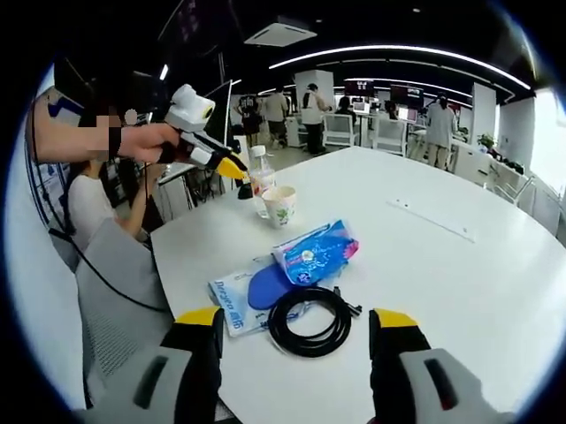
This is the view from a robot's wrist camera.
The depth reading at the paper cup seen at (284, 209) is 0.394 m.
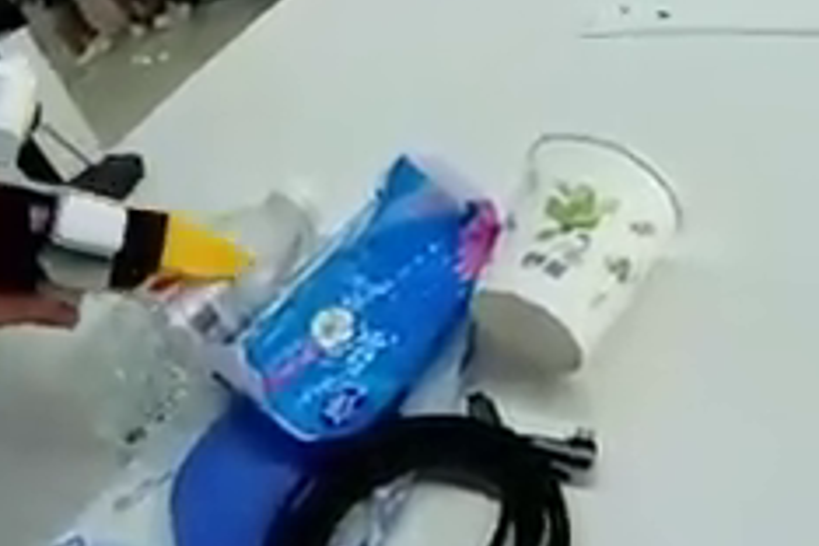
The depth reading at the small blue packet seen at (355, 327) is 0.321 m.
